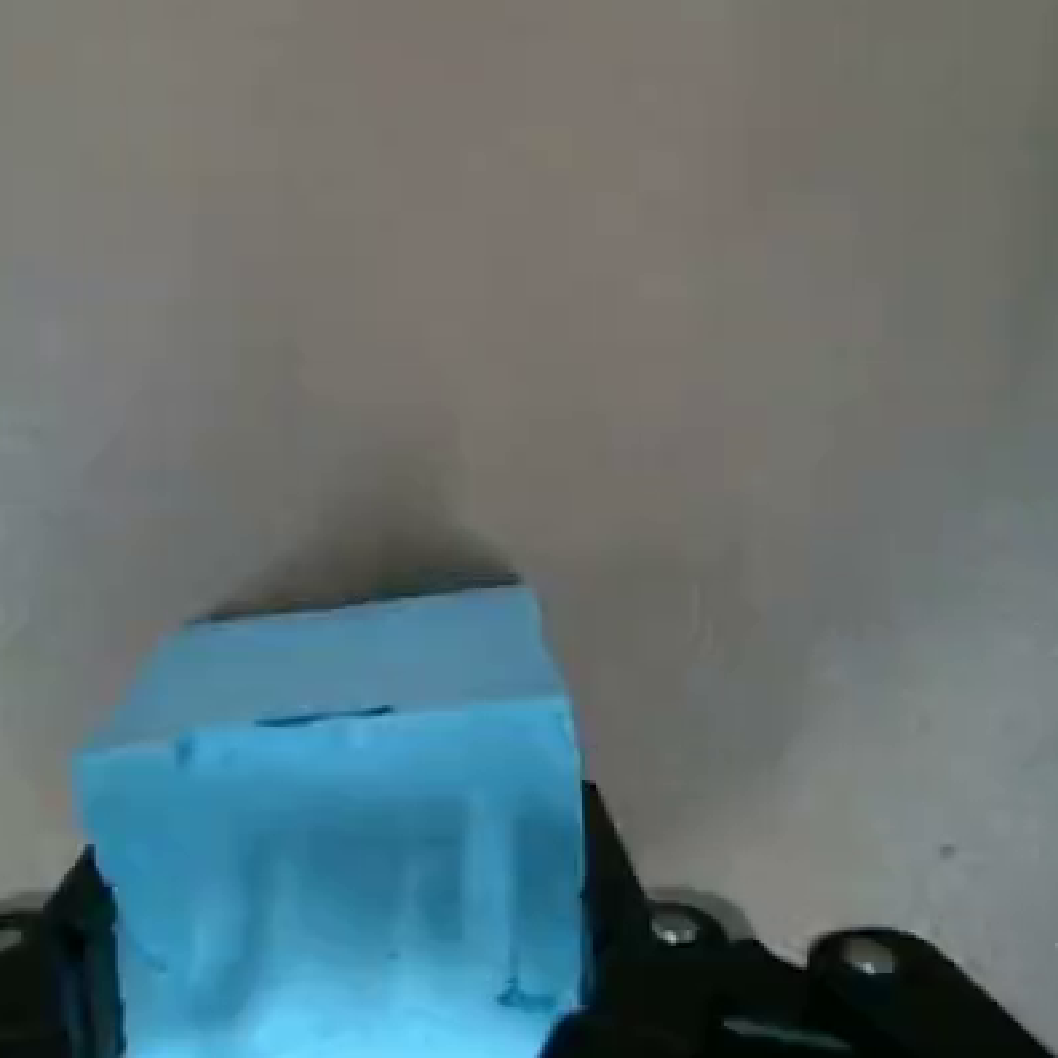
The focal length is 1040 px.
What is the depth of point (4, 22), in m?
0.163
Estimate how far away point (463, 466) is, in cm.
17.3
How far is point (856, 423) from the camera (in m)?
0.171
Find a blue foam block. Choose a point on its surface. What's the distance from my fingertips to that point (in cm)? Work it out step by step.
Where the fingertips would meet: pixel (371, 816), depth ≈ 15.6 cm
Blue foam block: pixel (332, 797), depth ≈ 12.1 cm
Ahead = object depth − fingertip depth = 12.1 − 15.6 = -3.5 cm
Right of the fingertips ≈ -0.3 cm
Down from the fingertips ≈ -1.4 cm
Total distance = √(ahead² + right² + down²) = √((-3.5)² + (-0.3)² + (-1.4)²) = 3.8 cm
